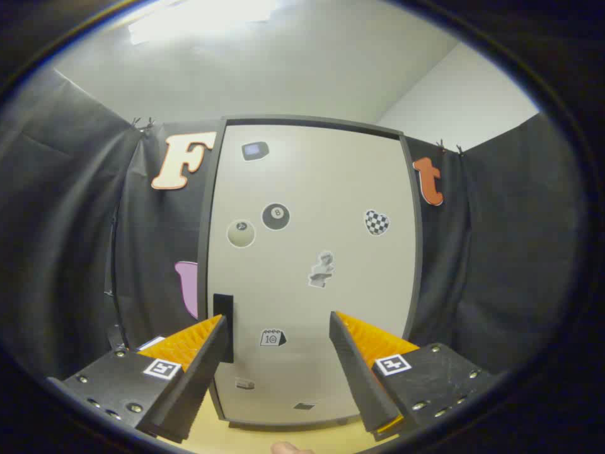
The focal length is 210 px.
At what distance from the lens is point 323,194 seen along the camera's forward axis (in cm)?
31.4

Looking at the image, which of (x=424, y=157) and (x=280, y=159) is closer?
(x=280, y=159)

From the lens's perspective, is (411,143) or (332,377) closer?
(332,377)

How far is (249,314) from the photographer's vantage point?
10.57 inches

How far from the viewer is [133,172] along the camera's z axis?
64.3 cm

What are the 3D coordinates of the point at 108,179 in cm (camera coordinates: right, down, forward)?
(-79.7, -24.7, 55.0)

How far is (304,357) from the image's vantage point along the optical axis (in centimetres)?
26.9

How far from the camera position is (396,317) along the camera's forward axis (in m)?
0.299

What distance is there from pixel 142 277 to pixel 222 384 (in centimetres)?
57.6

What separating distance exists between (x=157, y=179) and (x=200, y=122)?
38.3 cm

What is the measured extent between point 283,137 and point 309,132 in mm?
48

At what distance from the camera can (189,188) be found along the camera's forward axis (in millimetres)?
664

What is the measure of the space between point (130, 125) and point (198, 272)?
100.8cm

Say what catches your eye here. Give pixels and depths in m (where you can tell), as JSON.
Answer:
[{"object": "table", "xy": [250, 438]}, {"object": "cabinet", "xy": [313, 265], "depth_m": 0.293}]

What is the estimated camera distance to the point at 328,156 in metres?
0.327

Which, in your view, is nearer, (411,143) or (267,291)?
(267,291)

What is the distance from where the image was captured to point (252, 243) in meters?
0.287

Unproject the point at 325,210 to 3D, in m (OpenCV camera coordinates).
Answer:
(0.035, -0.028, 0.310)
